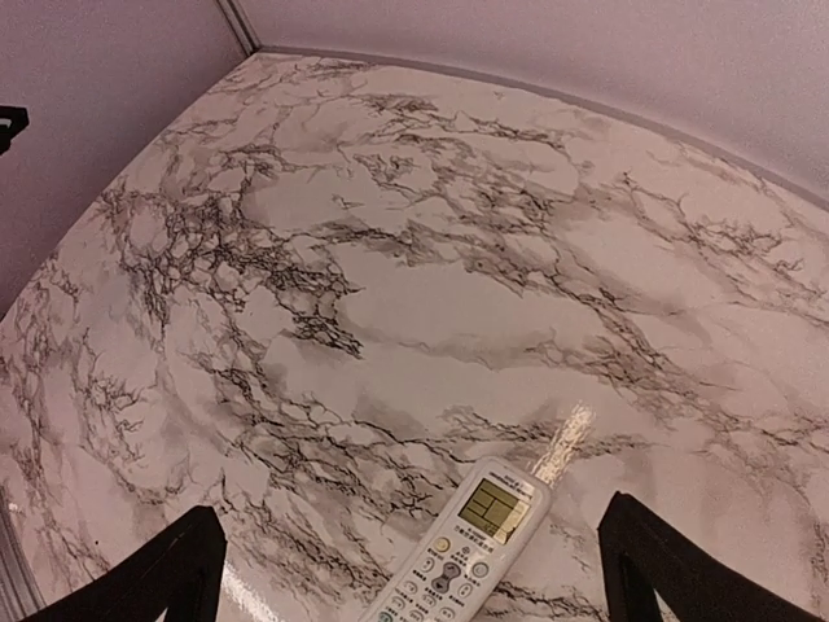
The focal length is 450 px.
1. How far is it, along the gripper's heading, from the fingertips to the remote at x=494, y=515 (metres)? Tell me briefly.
About 0.085 meters.
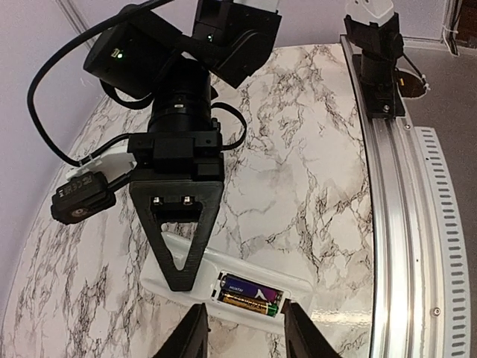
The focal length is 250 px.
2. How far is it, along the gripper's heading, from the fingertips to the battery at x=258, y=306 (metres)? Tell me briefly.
About 0.055 meters.
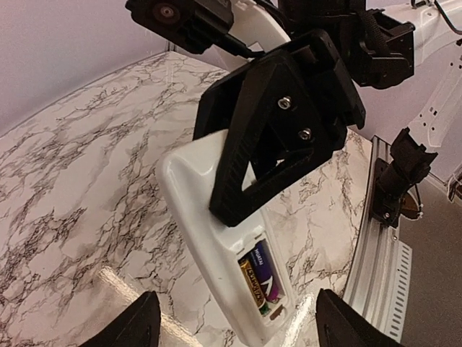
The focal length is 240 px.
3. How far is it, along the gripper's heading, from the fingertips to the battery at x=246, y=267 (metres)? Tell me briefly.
About 0.027 meters.
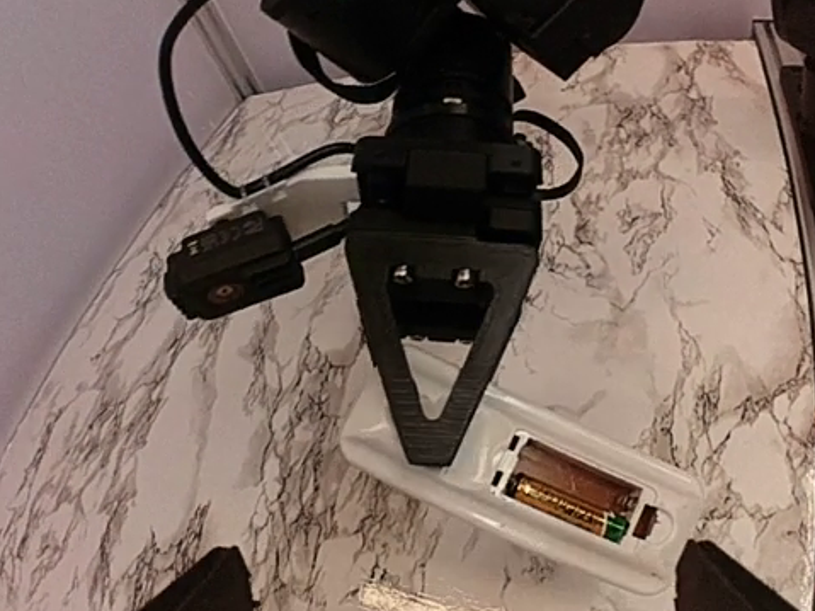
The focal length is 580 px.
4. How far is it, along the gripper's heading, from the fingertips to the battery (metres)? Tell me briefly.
About 0.077 meters.
